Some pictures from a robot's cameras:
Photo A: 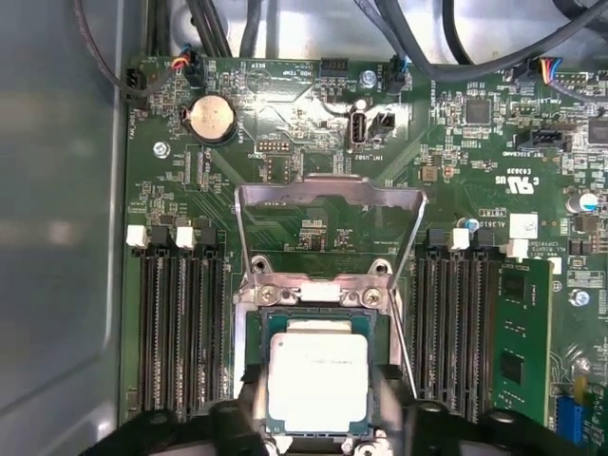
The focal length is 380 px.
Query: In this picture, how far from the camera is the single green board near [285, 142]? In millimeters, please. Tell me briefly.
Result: About 174 mm from the camera.
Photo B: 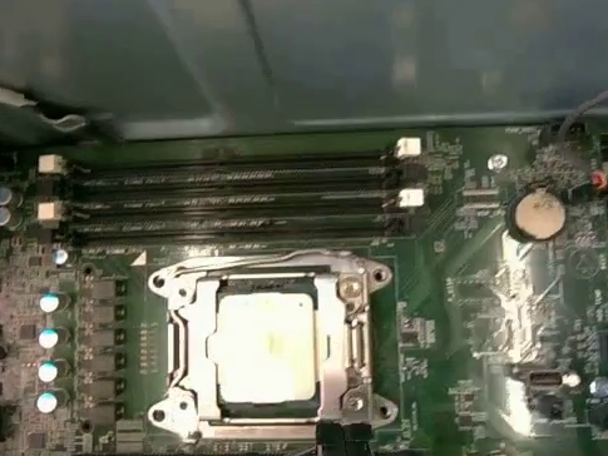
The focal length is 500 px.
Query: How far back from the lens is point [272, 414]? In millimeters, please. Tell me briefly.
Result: That's 199 mm.
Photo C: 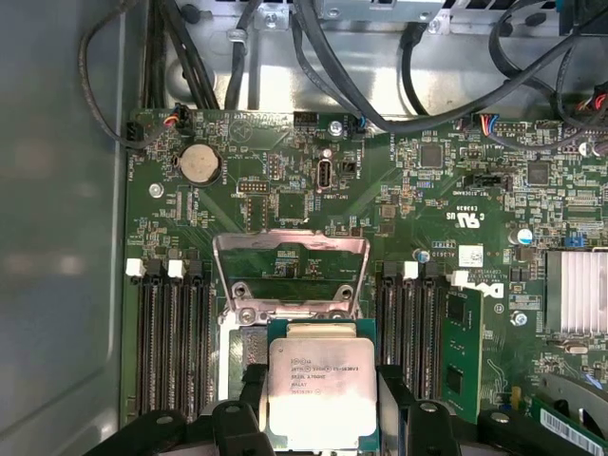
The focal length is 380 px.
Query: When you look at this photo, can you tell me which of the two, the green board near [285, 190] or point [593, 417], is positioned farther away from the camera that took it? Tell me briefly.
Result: That's the green board near [285, 190].
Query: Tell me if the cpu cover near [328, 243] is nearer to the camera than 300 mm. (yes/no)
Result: yes
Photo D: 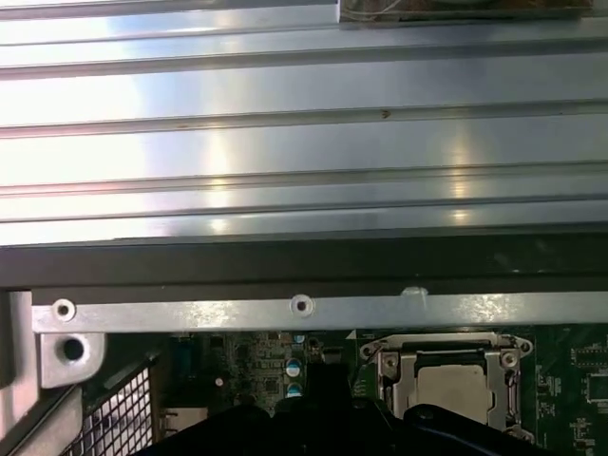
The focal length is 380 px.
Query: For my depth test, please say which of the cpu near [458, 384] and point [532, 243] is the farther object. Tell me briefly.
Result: It's the cpu near [458, 384].
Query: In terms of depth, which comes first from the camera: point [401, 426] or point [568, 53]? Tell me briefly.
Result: Going with point [401, 426].
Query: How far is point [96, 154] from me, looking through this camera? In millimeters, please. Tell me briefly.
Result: Roughly 253 mm.
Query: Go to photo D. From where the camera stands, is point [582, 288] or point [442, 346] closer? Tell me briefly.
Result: It's point [582, 288].
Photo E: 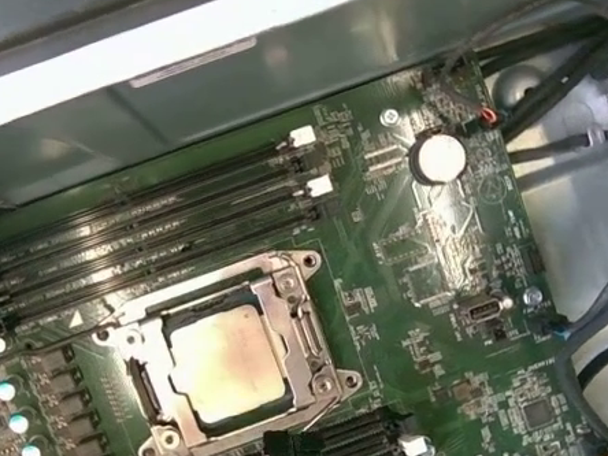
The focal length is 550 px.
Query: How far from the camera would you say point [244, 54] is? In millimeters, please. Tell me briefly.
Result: Its depth is about 132 mm.
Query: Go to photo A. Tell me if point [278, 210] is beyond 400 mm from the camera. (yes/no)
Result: no
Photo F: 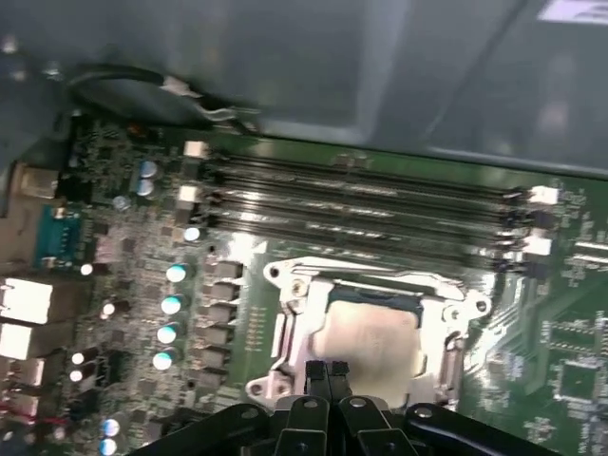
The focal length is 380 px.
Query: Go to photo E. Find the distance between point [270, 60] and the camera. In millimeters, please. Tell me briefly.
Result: That's 146 mm.
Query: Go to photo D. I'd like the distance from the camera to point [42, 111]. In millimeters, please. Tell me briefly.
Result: Approximately 251 mm.
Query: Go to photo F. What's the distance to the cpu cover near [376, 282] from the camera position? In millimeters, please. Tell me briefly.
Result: About 170 mm.
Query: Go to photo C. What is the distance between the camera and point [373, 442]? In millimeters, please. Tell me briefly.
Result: That's 150 mm.
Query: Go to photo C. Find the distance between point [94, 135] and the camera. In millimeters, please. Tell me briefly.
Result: Close to 173 mm.
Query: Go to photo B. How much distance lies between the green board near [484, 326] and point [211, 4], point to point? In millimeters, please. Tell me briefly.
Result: Approximately 156 mm.
